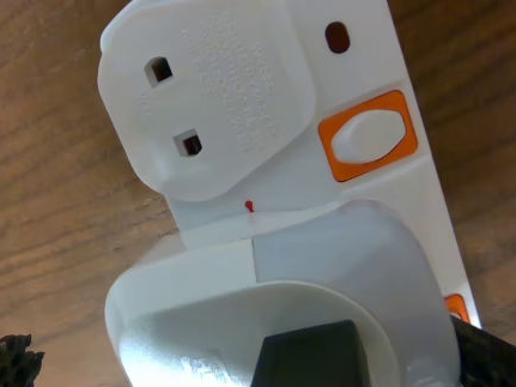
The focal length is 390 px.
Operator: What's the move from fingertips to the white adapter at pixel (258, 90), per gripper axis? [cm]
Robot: Right: 1.2 cm / up: 6.0 cm / forward: 1.9 cm.
